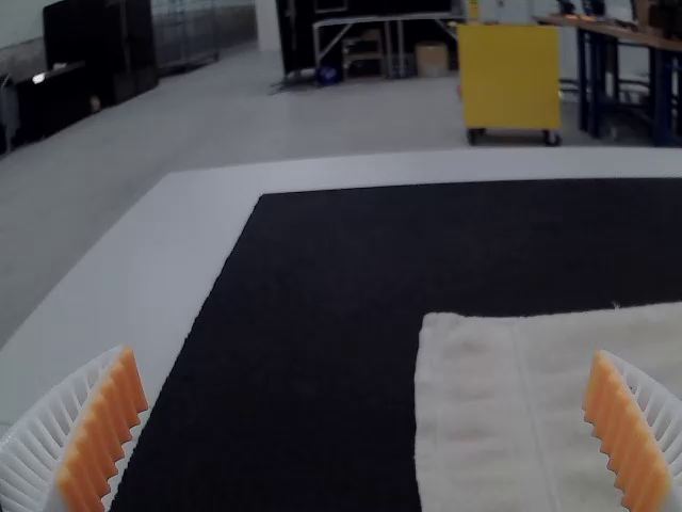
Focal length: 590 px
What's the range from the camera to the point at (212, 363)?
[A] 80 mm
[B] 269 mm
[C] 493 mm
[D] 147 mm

C

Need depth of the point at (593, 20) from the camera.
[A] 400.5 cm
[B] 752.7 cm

A

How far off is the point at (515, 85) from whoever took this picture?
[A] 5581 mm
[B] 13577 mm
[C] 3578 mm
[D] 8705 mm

C

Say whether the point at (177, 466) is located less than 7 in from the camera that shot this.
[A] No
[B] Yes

A

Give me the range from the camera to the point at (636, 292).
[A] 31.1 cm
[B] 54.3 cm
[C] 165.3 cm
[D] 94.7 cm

B

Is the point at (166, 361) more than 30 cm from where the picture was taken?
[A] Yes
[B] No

A

